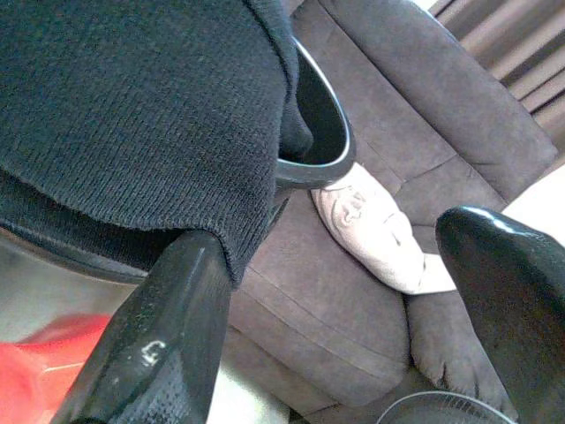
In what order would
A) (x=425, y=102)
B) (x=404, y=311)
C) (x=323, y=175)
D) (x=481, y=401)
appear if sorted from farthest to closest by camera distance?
(x=425, y=102)
(x=404, y=311)
(x=481, y=401)
(x=323, y=175)

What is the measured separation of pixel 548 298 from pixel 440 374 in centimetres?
77.2

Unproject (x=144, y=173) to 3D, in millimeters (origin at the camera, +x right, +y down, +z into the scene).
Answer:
(-34, -8, 87)

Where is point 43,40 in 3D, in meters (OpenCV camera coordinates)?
(-0.055, -0.039, 0.082)

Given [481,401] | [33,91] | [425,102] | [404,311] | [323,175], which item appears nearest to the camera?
[33,91]

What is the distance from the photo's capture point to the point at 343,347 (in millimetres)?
733

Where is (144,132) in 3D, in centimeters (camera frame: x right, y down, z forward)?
(-3.3, -1.8, 8.6)

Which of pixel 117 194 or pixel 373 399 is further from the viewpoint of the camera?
pixel 373 399

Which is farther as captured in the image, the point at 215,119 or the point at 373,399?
the point at 373,399

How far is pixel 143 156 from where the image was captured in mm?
87

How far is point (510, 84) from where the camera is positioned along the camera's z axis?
1052mm

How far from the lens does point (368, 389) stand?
79.0cm

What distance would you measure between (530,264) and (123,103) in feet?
0.303

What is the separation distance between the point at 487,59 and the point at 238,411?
46.74 inches

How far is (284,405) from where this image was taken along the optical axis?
1.013 metres

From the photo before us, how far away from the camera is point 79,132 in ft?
0.270

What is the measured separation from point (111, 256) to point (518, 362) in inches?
3.85

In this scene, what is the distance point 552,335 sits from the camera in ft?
0.203

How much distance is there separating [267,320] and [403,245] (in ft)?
1.085

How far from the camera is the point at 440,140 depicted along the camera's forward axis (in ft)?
3.470

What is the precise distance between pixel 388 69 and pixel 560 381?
105.3cm

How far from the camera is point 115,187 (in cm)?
8.5
